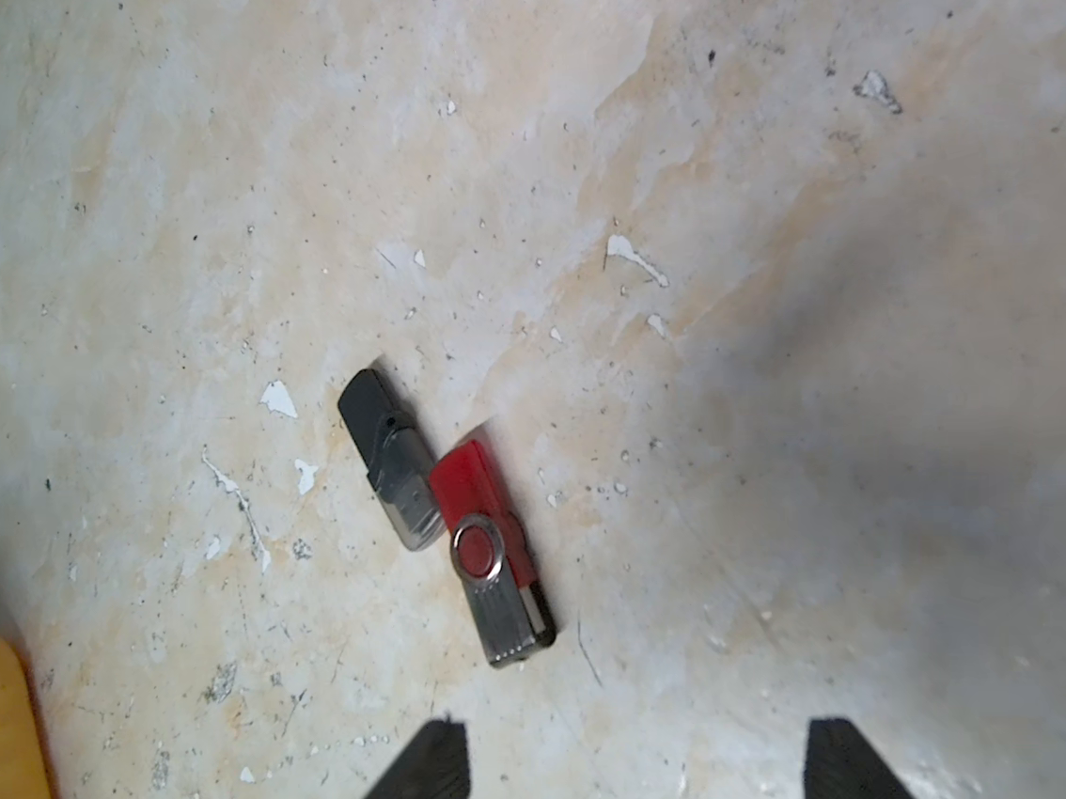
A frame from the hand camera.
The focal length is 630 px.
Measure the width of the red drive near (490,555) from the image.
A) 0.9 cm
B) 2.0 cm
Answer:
B
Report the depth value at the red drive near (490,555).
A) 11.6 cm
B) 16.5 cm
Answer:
B
